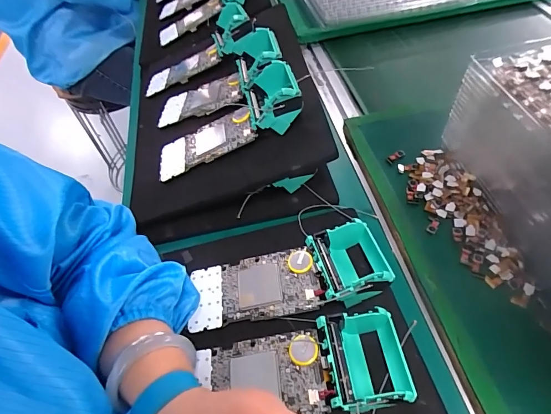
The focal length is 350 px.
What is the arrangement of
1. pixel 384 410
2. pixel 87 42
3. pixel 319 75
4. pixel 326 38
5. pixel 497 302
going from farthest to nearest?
pixel 87 42, pixel 326 38, pixel 319 75, pixel 497 302, pixel 384 410

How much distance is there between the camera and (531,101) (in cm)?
31.2

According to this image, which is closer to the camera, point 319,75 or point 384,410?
point 384,410

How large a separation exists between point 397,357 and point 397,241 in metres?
0.123

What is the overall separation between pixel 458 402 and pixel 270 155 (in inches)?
11.01

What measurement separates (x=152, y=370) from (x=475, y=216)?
0.325m

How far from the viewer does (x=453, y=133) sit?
40.9 centimetres

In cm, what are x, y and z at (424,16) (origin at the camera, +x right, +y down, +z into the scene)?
(27.4, -34.9, 64.9)

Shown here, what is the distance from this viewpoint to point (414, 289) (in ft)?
1.109

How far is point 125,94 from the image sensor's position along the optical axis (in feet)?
3.287

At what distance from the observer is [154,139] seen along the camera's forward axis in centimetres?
47.9

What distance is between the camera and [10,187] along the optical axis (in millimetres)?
254

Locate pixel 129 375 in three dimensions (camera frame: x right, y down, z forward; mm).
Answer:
(-106, 122, 257)

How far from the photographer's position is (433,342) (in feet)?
1.008

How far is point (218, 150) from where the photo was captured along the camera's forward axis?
40.6cm

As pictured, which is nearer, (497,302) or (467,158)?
(497,302)

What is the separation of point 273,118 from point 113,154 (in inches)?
49.47

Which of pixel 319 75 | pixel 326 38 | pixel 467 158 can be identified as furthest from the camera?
pixel 326 38

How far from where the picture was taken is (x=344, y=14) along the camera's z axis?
26.25 inches

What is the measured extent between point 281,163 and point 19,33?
939 millimetres

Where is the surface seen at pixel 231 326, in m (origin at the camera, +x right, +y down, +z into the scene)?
(-0.040, 0.109, 0.325)

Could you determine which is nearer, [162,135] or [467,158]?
[467,158]

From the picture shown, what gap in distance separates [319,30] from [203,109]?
308mm
